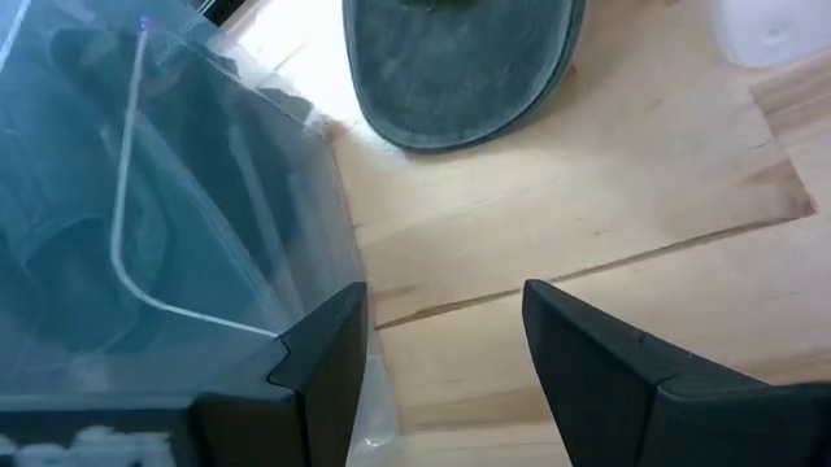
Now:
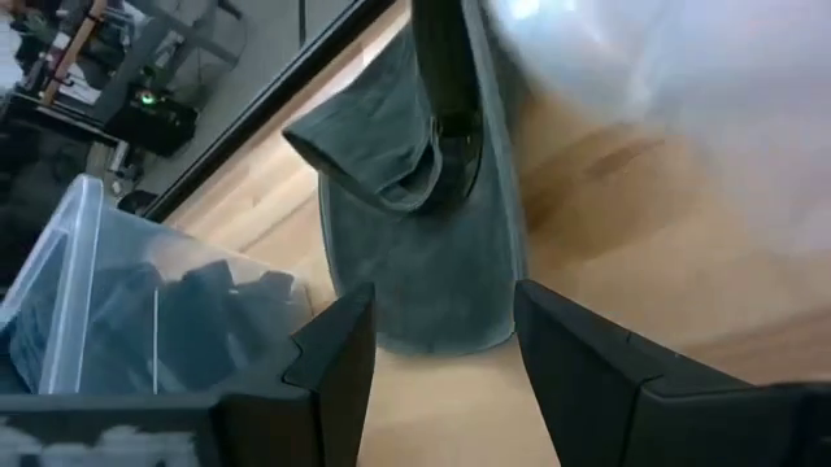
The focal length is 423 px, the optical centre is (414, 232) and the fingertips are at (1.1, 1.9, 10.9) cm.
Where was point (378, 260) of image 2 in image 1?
[404, 57]
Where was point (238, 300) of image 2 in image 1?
[245, 96]
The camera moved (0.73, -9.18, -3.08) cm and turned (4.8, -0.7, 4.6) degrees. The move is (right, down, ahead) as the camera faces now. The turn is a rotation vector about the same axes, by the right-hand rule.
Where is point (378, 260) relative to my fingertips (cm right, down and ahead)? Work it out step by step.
Same point in image 1: (404, 57)
Lens distortion: small
Without the rotation = (404, 57) rotated by (-4.8, 0.7, -4.6) degrees = (397, 98)
Shift in y = 98 - 260 = -162 px
Pixels from centre = 98 - 232 = -134 px
Depth = (focal length * move down - pixels from centre * move ahead) / shift = (423 * (-9.18) - (-134) * (-3.08)) / (-162) = (-3883.14 - 412.72) / (-162) = -4295.86 / (-162) = 26.5 cm
Right of the camera = (x - centre x) * depth / focal length = (378 - 414) * 26.5 / 423 = -2.3 cm
Down from the camera = (y - centre y) * depth / focal length = (260 - 232) * 26.5 / 423 = 1.8 cm
From the fingertips = (right, down, depth) - fingertips = (-2.3, 1.8, 26.5) - (1.1, 1.9, 10.9) = (-3.4, -0.1, 15.6) cm
Is that point where the fingertips would close? no
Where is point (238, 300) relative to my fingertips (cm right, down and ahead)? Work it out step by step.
Same point in image 1: (245, 96)
Lens distortion: small
Without the rotation = (245, 96) rotated by (-4.8, 0.7, -4.6) degrees = (246, 148)
Shift in y = 148 - 300 = -152 px
Pixels from centre = 148 - 232 = -84 px
Depth = (focal length * move down - pixels from centre * move ahead) / shift = (423 * (-9.18) - (-84) * (-3.08)) / (-152) = (-3883.14 - 258.72) / (-152) = -4141.86 / (-152) = 27.2 cm
Right of the camera = (x - centre x) * depth / focal length = (238 - 414) * 27.2 / 423 = -11.3 cm
Down from the camera = (y - centre y) * depth / focal length = (300 - 232) * 27.2 / 423 = 4.4 cm
From the fingertips = (right, down, depth) - fingertips = (-11.3, 4.4, 27.2) - (1.1, 1.9, 10.9) = (-12.4, 2.5, 16.3) cm
Is that point where the fingertips would close? no
